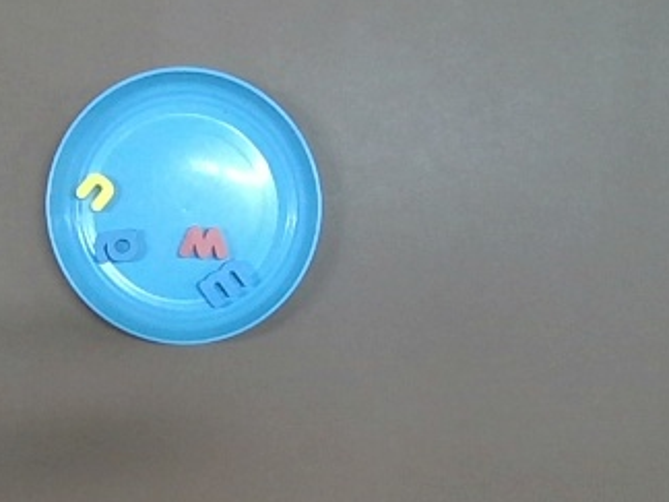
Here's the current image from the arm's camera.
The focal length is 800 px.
Input: Does the point at x=498, y=362 lie beyond 1000 mm of the camera?
Output: no
Input: distance from camera to the point at x=277, y=21?
Output: In camera coordinates, the point at x=277, y=21 has a depth of 597 mm.
Input: Please tell me the depth of the point at x=122, y=455 as seen from the camera.
Output: The point at x=122, y=455 appears at a camera distance of 597 mm.
Input: Tell me how far into the scene the point at x=279, y=436 sits, measured from the camera.
Output: The z-distance from the camera to the point at x=279, y=436 is 612 mm.
Input: How far is it from the point at x=122, y=455 over to the point at x=277, y=21?
Output: The point at x=277, y=21 lies at a distance from the point at x=122, y=455 of about 347 mm.
Input: Looking at this photo, what's the depth of the point at x=91, y=352?
Output: From the lens, the point at x=91, y=352 is about 591 mm away.
Input: Camera distance of the point at x=399, y=13?
Output: From the viewpoint of this photo, the point at x=399, y=13 is 608 mm away.
Input: Tell me if the point at x=226, y=27 is nearer to the camera than 1300 mm.
Output: yes
